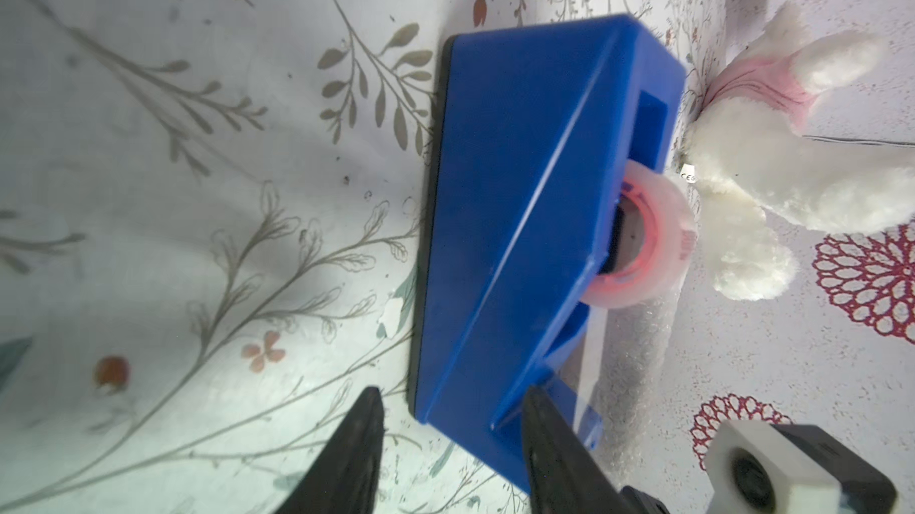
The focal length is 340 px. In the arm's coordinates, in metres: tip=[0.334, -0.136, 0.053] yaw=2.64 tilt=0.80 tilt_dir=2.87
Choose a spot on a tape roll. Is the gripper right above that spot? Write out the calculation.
Tape roll: pixel (653, 235)
Spot straight below the gripper: (374, 331)
Error right in the image: about 0.057 m
Error up in the image: about 0.039 m
Image right, in the arm's axes = (cos(yaw), sin(yaw)) = (cos(2.64), sin(2.64)) = (-0.877, 0.481)
Image up, in the arm's axes = (-sin(yaw), cos(yaw)) = (-0.481, -0.877)
Move = error right * image right + error up * image up = 0.057 * (-0.877, 0.481) + 0.039 * (-0.481, -0.877) = (-0.069, -0.007) m
New position = tip + move = (0.334, -0.136) + (-0.069, -0.007) = (0.265, -0.143) m
Length of the move = sqrt((-0.069)^2 + (-0.007)^2) = 0.069 m
Lined up (within 0.02 m)? 0.069 >= 0.02, so no
